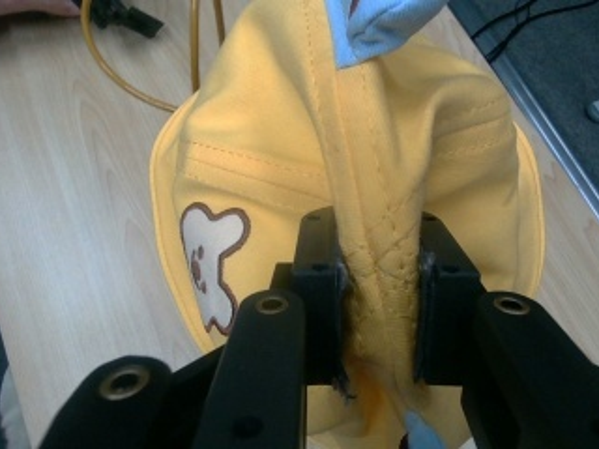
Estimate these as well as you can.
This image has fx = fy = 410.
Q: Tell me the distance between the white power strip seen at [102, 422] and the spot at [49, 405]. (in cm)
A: I can't tell, because I don't see any white power strip.
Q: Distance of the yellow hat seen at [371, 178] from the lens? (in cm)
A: About 8.1 centimetres
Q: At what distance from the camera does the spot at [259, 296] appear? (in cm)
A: About 7.5 centimetres
